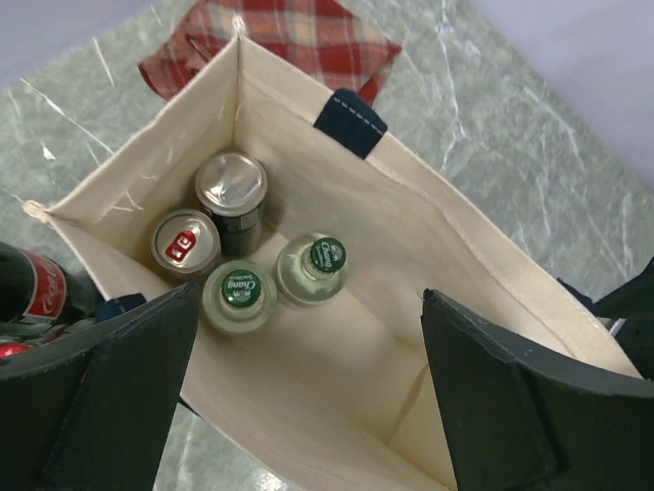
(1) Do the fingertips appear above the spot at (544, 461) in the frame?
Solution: Yes
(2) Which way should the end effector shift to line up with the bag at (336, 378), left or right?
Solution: Right
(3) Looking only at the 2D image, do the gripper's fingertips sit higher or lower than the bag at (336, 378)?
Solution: Higher
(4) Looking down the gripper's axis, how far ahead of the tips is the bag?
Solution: 88 millimetres
